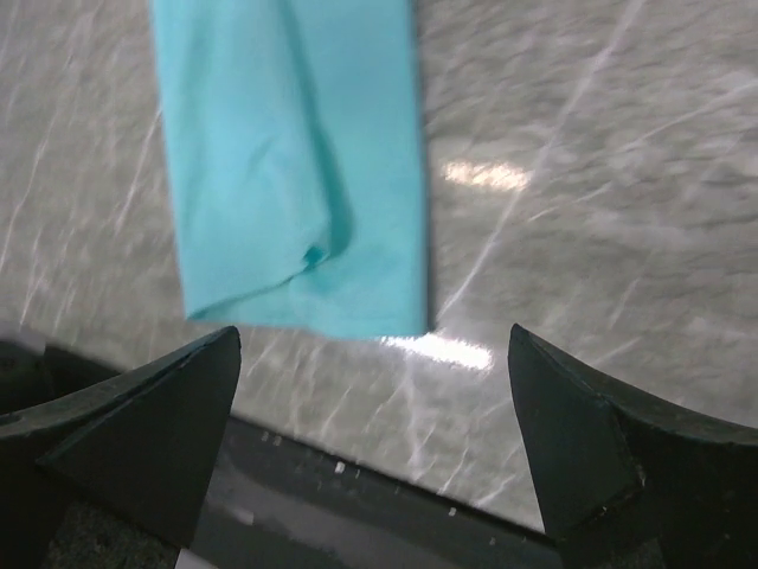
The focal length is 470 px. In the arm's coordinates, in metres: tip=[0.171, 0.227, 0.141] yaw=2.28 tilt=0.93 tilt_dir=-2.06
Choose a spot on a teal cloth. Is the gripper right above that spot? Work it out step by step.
Teal cloth: at (290, 95)
Going straight down, the gripper lands at: (482, 307)
Offset right in the image ≈ -0.132 m
Offset up in the image ≈ 0.140 m
Image right, in the arm's axes = (cos(yaw), sin(yaw)) = (cos(2.28), sin(2.28)) = (-0.651, 0.759)
Image up, in the arm's axes = (-sin(yaw), cos(yaw)) = (-0.759, -0.651)
Move = offset right · image right + offset up · image up = -0.132 · (-0.651, 0.759) + 0.140 · (-0.759, -0.651) = (-0.020, -0.191) m
Goal = tip + move = (0.171, 0.227) + (-0.020, -0.191) = (0.151, 0.036) m
Length of the move = √((-0.020)² + (-0.191)²) = 0.192 m
Lined up (within 0.02 m)? 0.192 ≥ 0.02, so no
